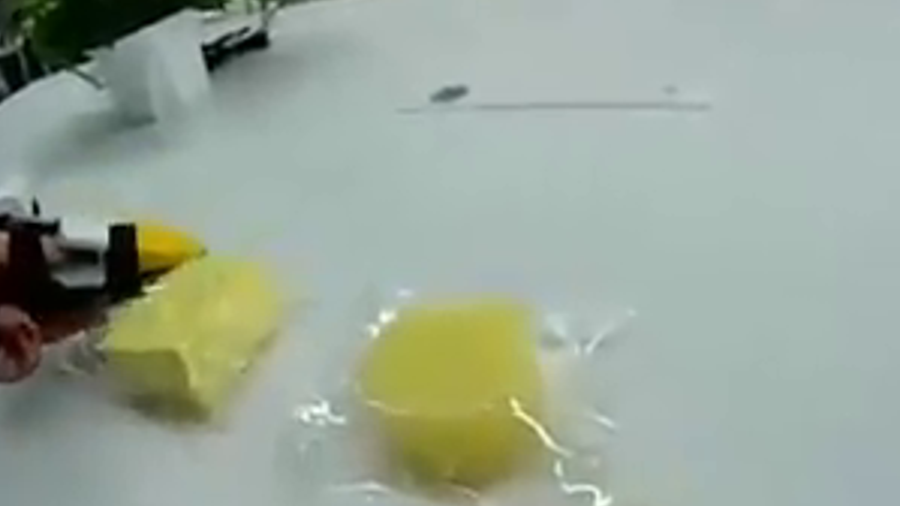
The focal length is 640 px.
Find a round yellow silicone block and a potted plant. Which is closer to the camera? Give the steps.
Round yellow silicone block: pixel (453, 374), depth ≈ 25.6 cm
Potted plant: pixel (103, 1), depth ≈ 60.4 cm
Depths: 25.6 < 60.4
Closer to the camera: round yellow silicone block
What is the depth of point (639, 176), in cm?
42.2
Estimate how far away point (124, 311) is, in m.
0.338
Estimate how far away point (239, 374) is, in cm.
33.4
